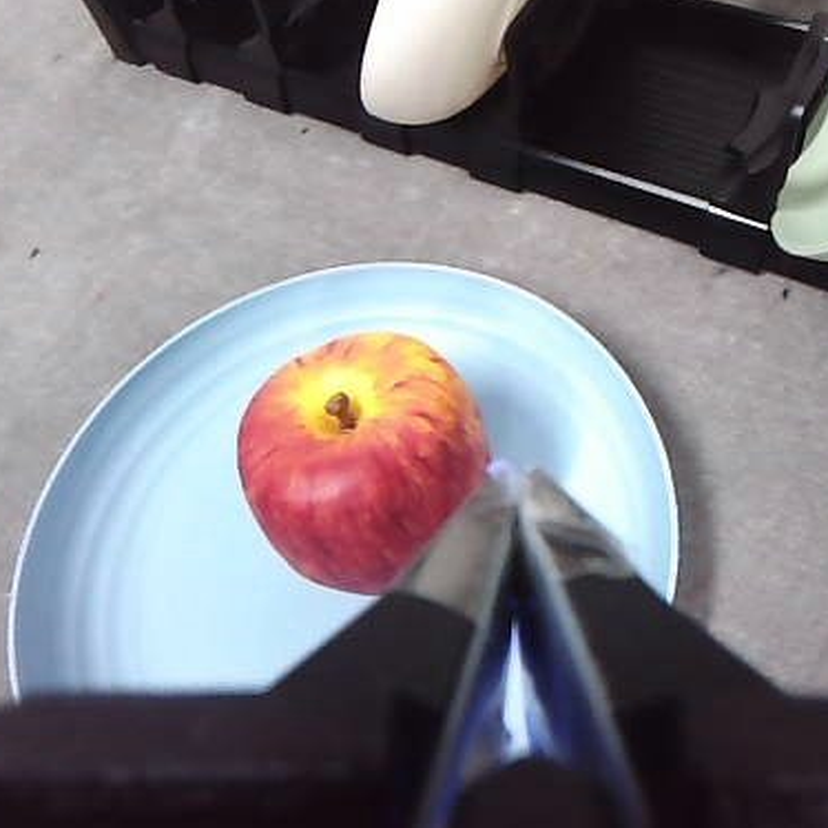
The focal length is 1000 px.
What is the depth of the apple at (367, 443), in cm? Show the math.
Actual size ≈ 6.6 cm
Endpoints: (271, 540), (448, 363)
Apparent size = √((448 - 271)² + (540 - 363)²) = 250 px
Depth = focal length · actual size / apparent size = 1000 · 6.6 / 250 = 26.4 cm
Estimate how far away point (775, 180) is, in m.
0.346
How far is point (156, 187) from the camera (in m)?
0.425
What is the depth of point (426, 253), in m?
0.388
